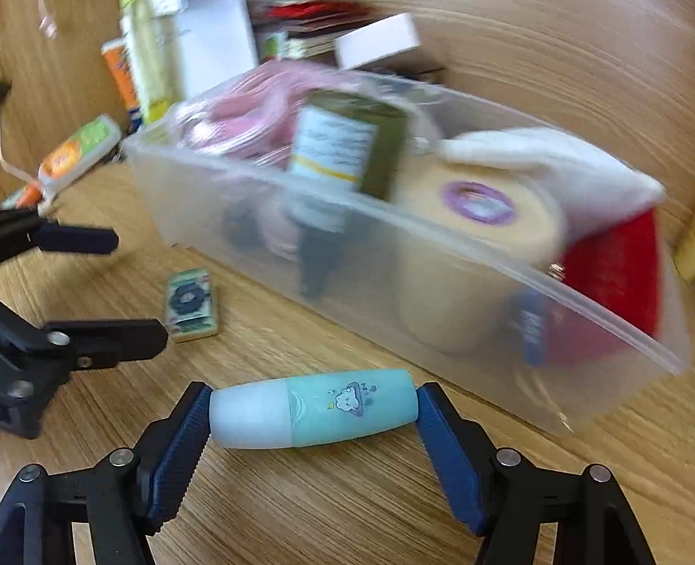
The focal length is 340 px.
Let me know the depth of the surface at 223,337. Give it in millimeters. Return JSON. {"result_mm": 152}
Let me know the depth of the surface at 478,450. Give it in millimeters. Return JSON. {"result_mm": 74}
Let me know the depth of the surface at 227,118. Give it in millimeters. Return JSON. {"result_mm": 154}
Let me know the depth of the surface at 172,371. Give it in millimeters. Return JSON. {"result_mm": 137}
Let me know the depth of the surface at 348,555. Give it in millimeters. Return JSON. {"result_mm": 89}
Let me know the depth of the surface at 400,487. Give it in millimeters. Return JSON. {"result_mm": 107}
